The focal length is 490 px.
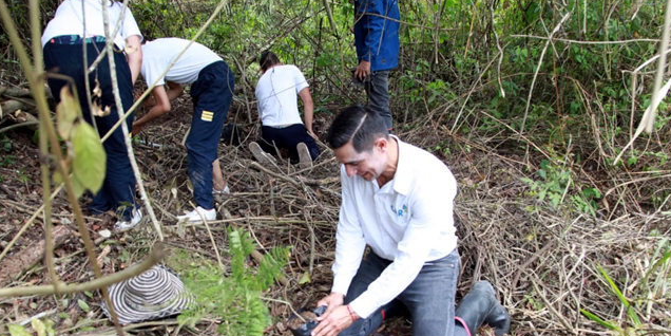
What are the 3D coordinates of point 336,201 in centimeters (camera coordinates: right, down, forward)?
(0, 25, 364)

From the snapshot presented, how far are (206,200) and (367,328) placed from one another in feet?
4.95

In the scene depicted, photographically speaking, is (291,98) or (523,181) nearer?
(523,181)

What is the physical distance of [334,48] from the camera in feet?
17.3

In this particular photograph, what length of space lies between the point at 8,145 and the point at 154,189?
1.05 m

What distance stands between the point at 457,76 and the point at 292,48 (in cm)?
187

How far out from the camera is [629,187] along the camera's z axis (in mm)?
3780

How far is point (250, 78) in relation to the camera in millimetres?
5426

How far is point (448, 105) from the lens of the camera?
4595mm

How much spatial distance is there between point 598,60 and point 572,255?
1.99 m

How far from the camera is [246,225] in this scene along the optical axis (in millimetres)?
3352

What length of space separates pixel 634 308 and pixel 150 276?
2.52 metres

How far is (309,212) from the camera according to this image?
3.46 m

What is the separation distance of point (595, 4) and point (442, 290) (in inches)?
118

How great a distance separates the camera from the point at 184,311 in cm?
204

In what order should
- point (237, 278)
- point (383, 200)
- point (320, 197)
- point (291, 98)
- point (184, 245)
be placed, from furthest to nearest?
point (291, 98), point (320, 197), point (184, 245), point (383, 200), point (237, 278)

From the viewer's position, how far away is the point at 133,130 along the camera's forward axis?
366cm

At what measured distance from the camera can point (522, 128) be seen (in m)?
3.94

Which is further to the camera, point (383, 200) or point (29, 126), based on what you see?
point (29, 126)

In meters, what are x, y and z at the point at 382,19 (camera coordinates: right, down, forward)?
(0.41, -1.32, 4.37)

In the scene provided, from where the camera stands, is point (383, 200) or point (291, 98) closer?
point (383, 200)

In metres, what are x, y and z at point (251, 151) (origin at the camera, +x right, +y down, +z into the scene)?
(-0.77, -0.15, 4.43)

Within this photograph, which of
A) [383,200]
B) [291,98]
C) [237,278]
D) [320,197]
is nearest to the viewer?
[237,278]
